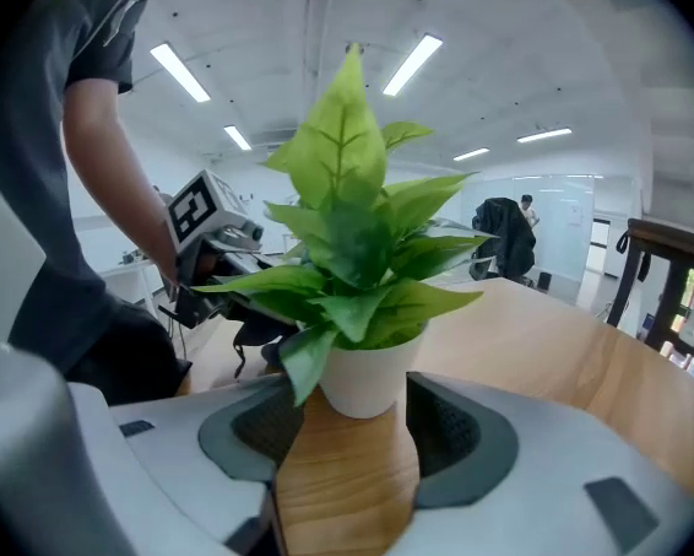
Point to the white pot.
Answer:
[367,381]

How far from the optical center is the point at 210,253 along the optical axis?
15.5 centimetres

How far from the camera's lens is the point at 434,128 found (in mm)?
3757

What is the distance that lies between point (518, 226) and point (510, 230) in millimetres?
78

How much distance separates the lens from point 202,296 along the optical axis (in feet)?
0.567

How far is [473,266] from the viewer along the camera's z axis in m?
1.694

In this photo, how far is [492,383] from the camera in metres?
0.190

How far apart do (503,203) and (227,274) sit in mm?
1903

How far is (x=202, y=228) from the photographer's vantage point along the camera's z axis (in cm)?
15.3

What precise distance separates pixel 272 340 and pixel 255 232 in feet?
0.447

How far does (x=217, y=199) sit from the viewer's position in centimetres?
15.1

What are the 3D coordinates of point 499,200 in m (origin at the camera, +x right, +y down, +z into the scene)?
(1.312, -0.675, 1.257)

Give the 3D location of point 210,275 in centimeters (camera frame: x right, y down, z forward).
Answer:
(-14.3, -0.3, 16.9)

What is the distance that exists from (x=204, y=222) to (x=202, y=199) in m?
0.025

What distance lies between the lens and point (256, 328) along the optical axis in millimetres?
177
